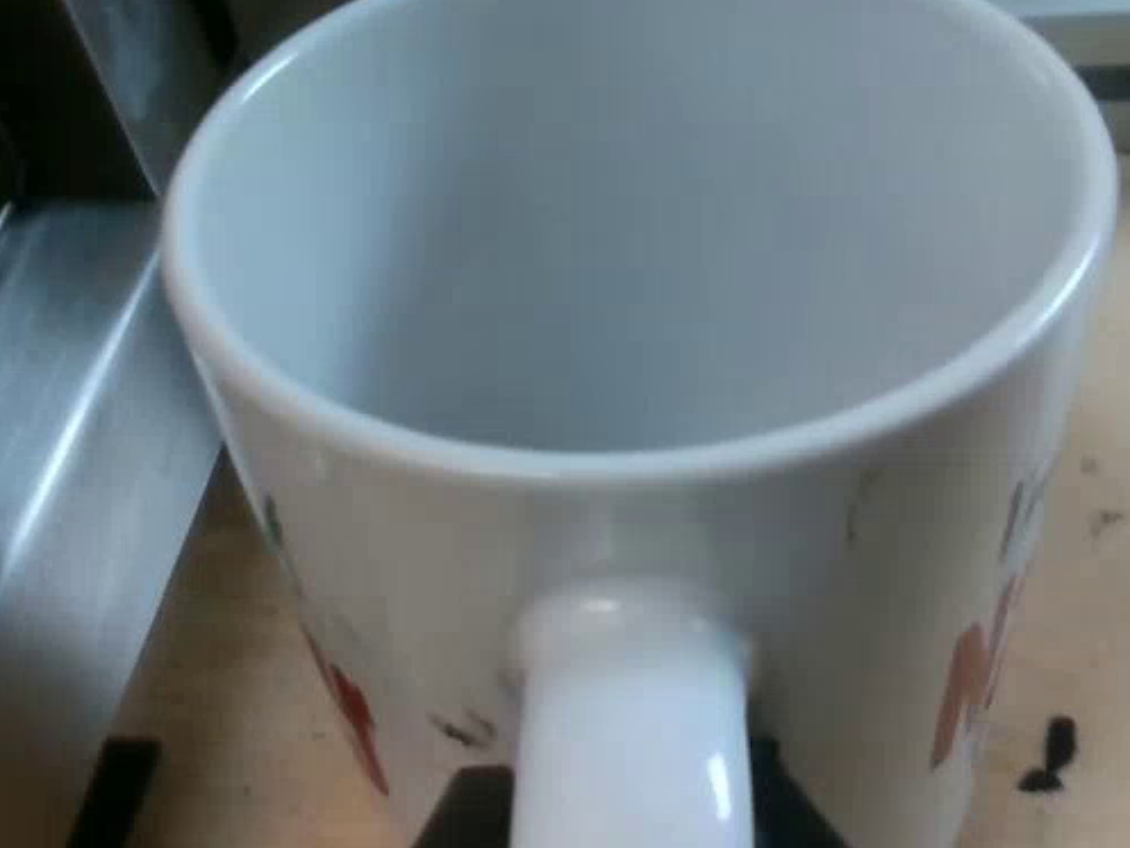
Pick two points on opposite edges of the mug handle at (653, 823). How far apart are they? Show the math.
Real size: about 1.6 cm
Edges: (511, 821), (750, 826)
Apparent size = sqrt((750 - 511)^2 + (826 - 821)^2) = 239 px
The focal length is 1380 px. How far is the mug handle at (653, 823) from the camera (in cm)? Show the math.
Distance from the camera = focal length * real size / apparent size = 1380 * 1.6 / 239 = 9.2 cm
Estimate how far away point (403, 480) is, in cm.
10.3
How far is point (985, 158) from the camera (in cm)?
14.0
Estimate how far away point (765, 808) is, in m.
0.10
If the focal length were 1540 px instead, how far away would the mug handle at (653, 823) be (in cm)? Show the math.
Distance from the camera = focal length * real size / apparent size = 1540 * 1.6 / 239 = 10.3 cm
